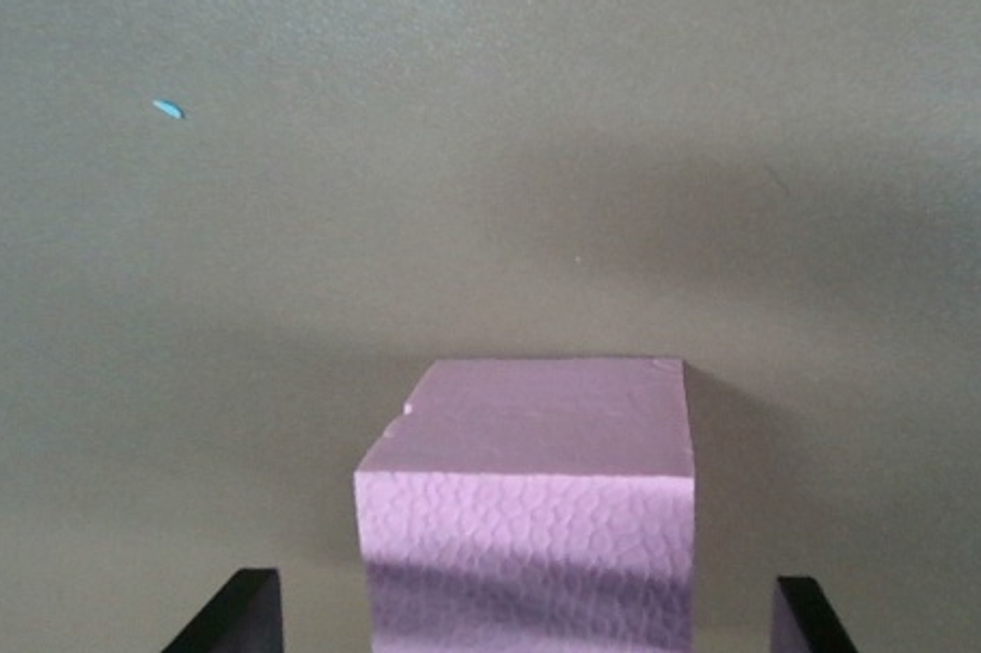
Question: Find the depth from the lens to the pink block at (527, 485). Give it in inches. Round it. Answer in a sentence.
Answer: As far as I can tell, the pink block is 6 in from the camera.

